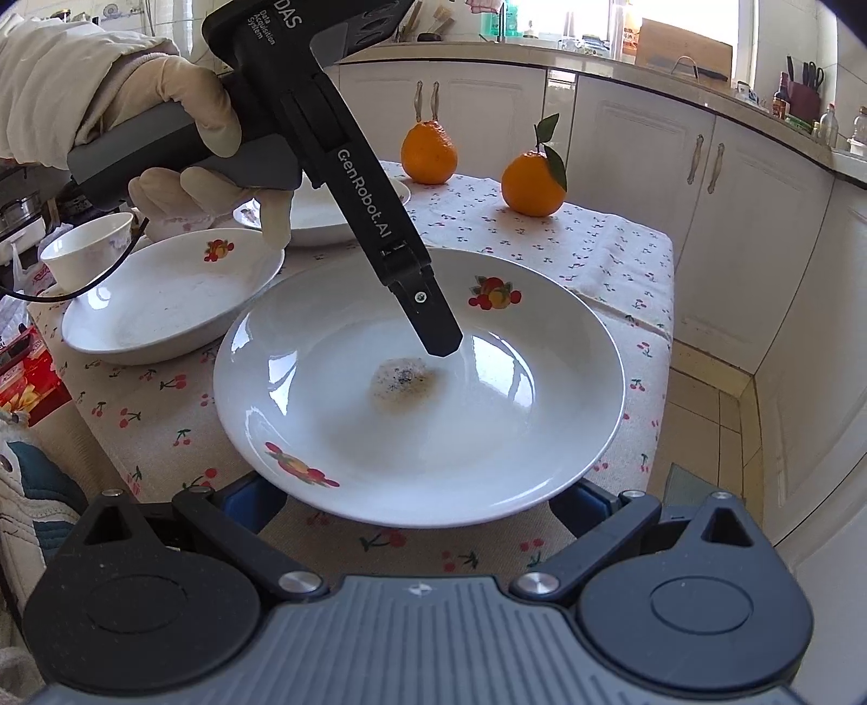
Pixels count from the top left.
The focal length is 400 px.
The distance of the white plate at pixel (326, 380) from the orange at pixel (531, 192) is about 38 cm.
The small stain measures 3 cm across.
For the white bowl at pixel (82, 253) versus the orange at pixel (531, 192), the deeper object is the orange.
